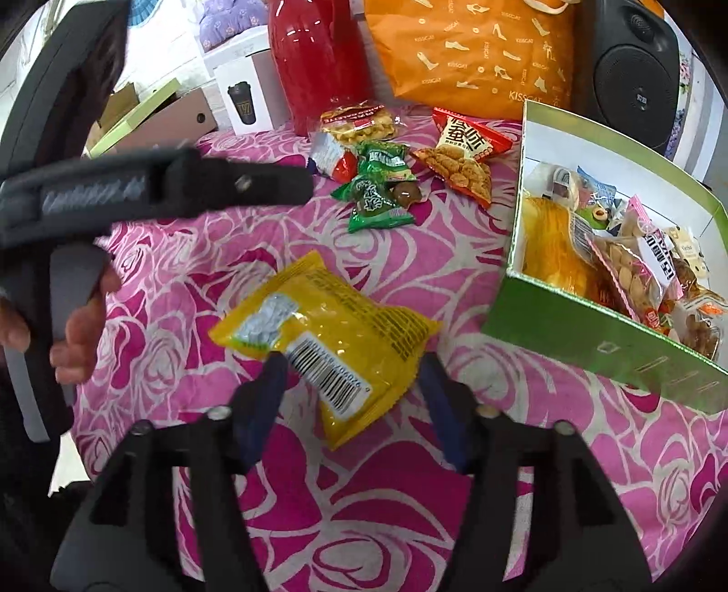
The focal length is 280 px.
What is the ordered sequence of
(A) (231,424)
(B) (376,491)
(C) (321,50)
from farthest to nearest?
(C) (321,50)
(B) (376,491)
(A) (231,424)

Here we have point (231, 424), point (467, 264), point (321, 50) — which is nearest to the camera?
point (231, 424)

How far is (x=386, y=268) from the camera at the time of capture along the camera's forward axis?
7.65 inches

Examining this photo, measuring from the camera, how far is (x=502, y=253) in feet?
0.614

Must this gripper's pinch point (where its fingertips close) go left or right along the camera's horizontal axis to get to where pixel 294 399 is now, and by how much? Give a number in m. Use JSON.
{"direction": "left", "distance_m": 0.037}

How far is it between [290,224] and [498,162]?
21.3cm

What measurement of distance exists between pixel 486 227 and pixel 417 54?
0.713 feet

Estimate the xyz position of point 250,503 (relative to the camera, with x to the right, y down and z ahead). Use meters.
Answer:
(-0.060, 0.126, 0.122)

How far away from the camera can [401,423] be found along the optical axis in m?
0.138

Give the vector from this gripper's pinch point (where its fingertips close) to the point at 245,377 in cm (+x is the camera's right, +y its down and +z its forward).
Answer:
(-7.1, 2.0, 3.8)

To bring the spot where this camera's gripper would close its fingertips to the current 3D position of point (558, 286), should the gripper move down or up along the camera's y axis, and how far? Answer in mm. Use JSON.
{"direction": "up", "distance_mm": 39}

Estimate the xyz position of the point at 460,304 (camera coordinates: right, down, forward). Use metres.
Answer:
(0.070, 0.009, 0.174)

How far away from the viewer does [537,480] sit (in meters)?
0.055

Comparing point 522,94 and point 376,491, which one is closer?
point 376,491

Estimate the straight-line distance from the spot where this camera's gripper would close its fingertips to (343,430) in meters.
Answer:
0.035

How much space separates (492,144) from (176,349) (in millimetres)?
321

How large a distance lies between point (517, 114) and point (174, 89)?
2.114ft

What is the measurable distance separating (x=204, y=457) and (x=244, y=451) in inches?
0.48

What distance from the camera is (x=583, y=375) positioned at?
0.124m

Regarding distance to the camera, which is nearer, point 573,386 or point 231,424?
point 231,424

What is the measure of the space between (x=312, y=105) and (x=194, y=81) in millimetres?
372

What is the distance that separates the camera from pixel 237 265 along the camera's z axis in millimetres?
212

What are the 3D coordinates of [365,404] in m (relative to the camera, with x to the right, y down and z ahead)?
(0.006, 0.056, 0.131)

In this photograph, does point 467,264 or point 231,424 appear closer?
point 231,424

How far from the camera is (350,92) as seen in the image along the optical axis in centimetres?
30.8

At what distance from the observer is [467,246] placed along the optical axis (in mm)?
194

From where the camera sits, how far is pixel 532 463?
58mm
